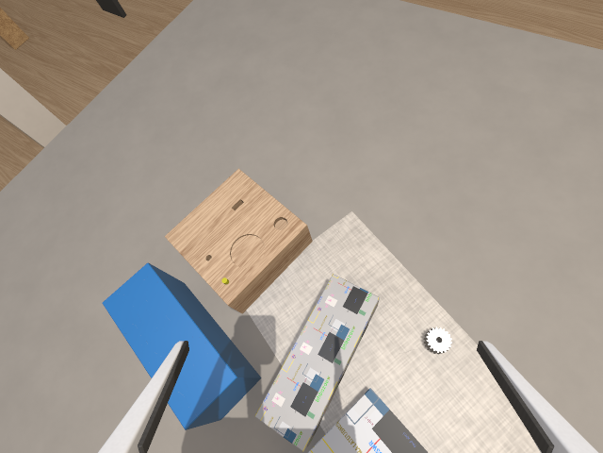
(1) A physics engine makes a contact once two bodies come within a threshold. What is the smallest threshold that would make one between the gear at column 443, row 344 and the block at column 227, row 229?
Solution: about 191 millimeters
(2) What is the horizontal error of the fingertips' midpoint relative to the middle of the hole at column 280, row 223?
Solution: about 195 millimeters
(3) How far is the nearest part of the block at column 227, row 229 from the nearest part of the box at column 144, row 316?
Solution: about 30 millimeters
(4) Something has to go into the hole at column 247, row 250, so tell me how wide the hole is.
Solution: about 46 millimeters
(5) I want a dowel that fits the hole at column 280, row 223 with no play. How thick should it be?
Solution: about 19 millimeters
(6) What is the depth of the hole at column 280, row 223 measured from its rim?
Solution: about 8 millimeters
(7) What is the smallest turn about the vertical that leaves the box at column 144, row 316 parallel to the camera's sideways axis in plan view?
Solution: about 46 deg
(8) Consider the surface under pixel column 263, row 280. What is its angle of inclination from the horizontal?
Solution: about 90 deg
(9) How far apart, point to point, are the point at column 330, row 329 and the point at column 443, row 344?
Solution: about 133 millimeters
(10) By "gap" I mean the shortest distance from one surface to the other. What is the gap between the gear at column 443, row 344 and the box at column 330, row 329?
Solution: about 65 millimeters
